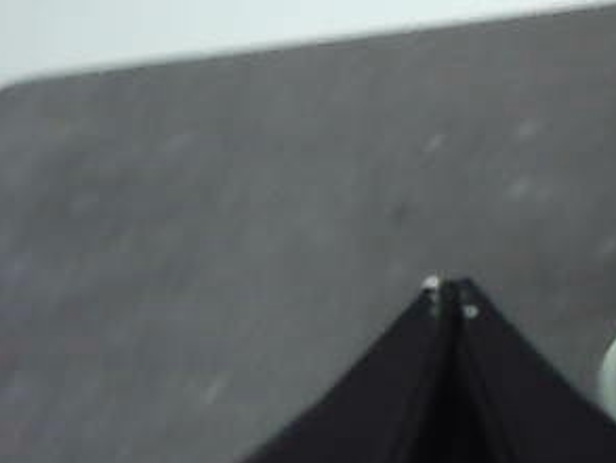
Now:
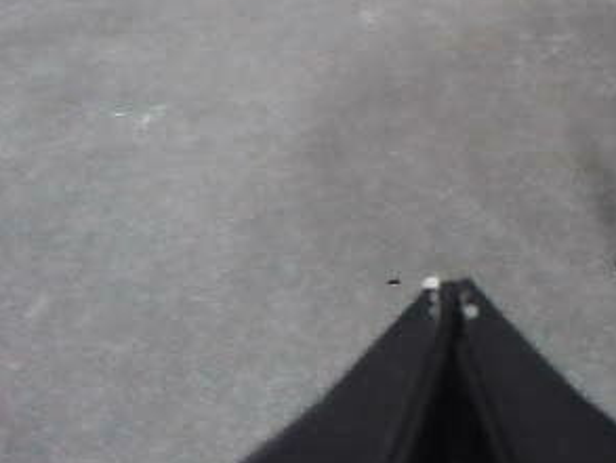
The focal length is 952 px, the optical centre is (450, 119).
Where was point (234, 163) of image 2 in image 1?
hidden
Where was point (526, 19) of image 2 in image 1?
[531, 273]
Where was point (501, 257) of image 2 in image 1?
out of view
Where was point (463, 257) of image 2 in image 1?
out of view
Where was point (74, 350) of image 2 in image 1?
out of view
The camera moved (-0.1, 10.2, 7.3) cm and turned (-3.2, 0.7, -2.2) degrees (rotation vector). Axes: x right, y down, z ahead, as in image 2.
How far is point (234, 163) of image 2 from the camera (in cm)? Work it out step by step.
Same point in image 1: hidden, so can't triangulate
Depth by eye ≈ 36.5 cm
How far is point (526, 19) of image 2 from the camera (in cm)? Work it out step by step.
Same point in image 1: (531, 273)
Lens distortion: small
With the camera's turn undone = (531, 273) rotated by (3.2, -0.7, 2.2) degrees = (514, 222)
Disparity in y = 222 - 19 = 203 px
Pixels from centre = 222 - 119 = 103 px
Depth = (focal length * move down - pixels from centre * move ahead) / disparity = (952 * 10.2 - 103 * 7.3) / 203 = (9710.4 - 751.9) / 203 = 8958.5 / 203 = 44.1 cm
